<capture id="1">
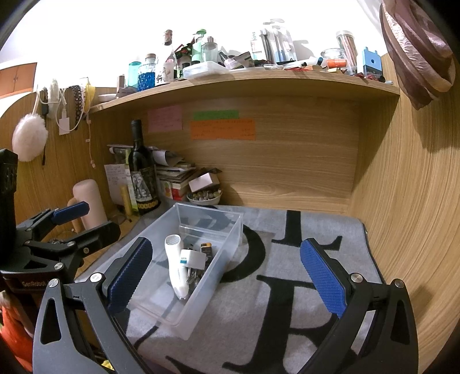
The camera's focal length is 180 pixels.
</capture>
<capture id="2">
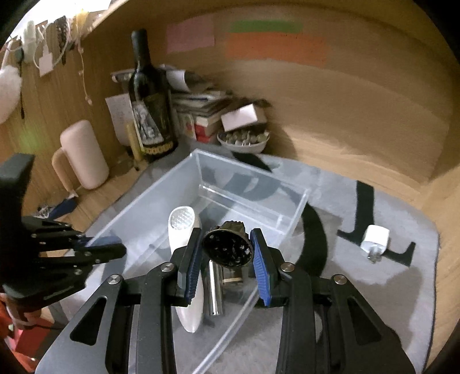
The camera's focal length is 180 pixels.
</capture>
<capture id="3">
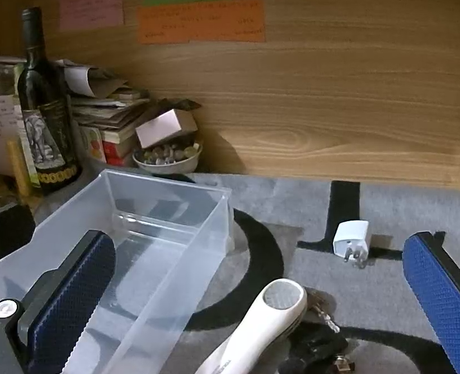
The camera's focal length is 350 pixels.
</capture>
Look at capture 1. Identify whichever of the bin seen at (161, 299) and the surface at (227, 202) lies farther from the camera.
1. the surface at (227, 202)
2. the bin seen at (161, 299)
1.
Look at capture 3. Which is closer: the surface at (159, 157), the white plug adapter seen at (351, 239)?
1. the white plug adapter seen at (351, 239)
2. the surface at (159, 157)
1.
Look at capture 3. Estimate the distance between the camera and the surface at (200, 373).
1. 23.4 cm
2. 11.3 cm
1.
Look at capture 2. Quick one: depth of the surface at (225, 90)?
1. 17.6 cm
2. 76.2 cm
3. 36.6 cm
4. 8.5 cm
3.
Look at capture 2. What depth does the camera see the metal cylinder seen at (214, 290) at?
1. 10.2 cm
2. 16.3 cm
2.
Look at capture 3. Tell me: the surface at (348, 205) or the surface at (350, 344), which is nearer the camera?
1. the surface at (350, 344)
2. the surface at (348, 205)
1.
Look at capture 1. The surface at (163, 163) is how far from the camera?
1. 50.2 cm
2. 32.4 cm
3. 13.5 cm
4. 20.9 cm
1.
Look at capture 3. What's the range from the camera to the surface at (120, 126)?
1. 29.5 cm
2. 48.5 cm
2.
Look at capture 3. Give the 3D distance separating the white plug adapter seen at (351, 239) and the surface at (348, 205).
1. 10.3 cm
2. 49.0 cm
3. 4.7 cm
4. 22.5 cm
1.
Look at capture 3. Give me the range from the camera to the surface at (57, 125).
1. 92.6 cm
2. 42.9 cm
2.
